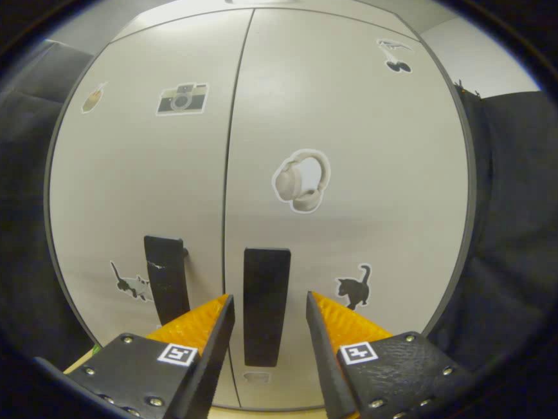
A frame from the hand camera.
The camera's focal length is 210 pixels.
Tell me if the point at (x=441, y=197) is nearer to the camera than 30 centimetres.
Options: Yes | No

Yes

Tell me if the point at (x=400, y=340) is nearer to the camera than 3 centimetres.
Options: No | Yes

No

Tell me if the point at (x=258, y=98) is nearer to the camera than 7 centimetres.
Options: No | Yes

No

